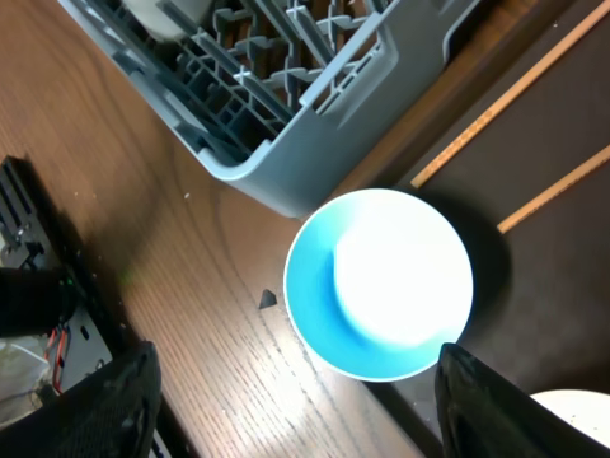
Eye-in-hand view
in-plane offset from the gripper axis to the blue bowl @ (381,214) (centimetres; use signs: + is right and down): [+6.0, +3.9]
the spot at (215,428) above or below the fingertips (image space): below
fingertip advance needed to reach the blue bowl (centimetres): 19.1
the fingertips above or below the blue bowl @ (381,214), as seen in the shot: below
